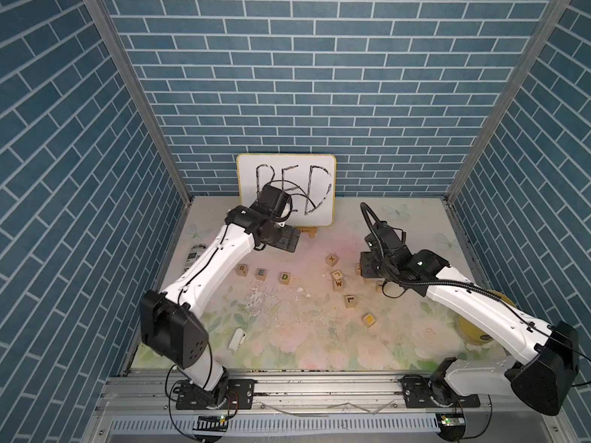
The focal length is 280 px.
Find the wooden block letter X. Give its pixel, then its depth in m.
(331, 260), 0.999 m
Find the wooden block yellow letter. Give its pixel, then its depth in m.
(369, 319), 0.859 m
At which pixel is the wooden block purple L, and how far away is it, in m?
(350, 301), 0.903 m
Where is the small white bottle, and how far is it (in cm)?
(239, 335), 82.0 cm
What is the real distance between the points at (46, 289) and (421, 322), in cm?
98.6
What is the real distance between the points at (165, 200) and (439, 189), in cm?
117.9
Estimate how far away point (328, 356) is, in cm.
81.8
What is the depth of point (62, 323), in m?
0.630
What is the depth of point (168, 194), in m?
1.132
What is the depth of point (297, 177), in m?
0.982
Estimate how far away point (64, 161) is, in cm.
63.7
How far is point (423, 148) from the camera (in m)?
1.077
